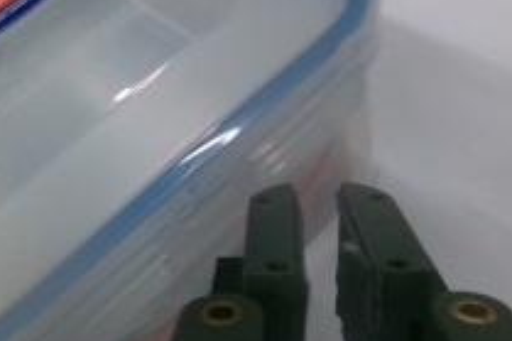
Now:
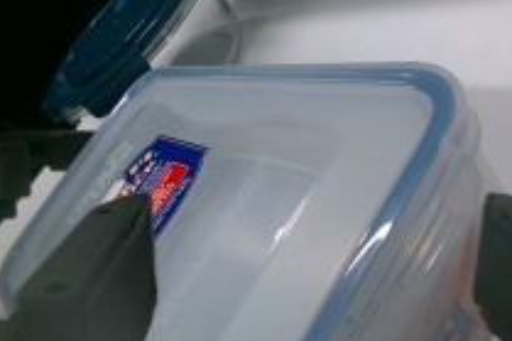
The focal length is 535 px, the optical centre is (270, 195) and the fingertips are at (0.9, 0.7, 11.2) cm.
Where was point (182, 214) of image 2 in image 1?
[30, 22]
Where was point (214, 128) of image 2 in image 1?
out of view
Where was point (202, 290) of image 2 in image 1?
[27, 116]
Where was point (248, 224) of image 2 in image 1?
[97, 67]
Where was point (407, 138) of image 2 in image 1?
[309, 28]
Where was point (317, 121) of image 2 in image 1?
out of view
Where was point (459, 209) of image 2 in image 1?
[333, 116]
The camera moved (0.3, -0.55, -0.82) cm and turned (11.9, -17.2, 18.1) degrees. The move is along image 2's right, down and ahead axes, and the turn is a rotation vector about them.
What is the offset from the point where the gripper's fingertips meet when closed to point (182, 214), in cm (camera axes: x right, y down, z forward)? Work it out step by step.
In image 1: (30, 22)
Lens distortion: small
Without the rotation = (30, 22) rotated by (-11.9, 17.2, -18.1) degrees = (187, 196)
Shift in y = 196 − 214 = -18 px
Pixels from centre = 196 − 195 = 1 px
Depth = (focal length × move down − pixels from centre × move ahead) ÷ shift = (535 × (-0.55) − 1 × (-0.82)) ÷ (-18) = (-294.25 − (-0.82)) ÷ (-18) = -293.43 ÷ (-18) = 16.3 cm
Right of the camera = (x − centre x) × depth ÷ focal length = (182 − 270) × 16.3 ÷ 535 = -2.7 cm
Down from the camera = (y − centre y) × depth ÷ focal length = (214 − 195) × 16.3 ÷ 535 = 0.6 cm
Offset = (right, down, depth) − fingertips = (-2.7, 0.6, 16.3) − (0.9, 0.7, 11.2) = (-3.6, -0.1, 5.1) cm
Between the fingers? no
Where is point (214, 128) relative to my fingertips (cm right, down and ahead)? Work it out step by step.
In image 1: out of view, so can't triangulate
Depth ≈ 17.9 cm
Right of the camera = (x − centre x) × depth ÷ focal length = (214 − 270) × 17.9 ÷ 535 = -1.9 cm
Down from the camera = (y − centre y) × depth ÷ focal length = (128 − 195) × 17.9 ÷ 535 = -2.2 cm
Offset = (right, down, depth) − fingertips = (-1.9, -2.2, 17.9) − (0.9, 0.7, 11.2) = (-2.8, -2.9, 6.7) cm
Between the fingers? no
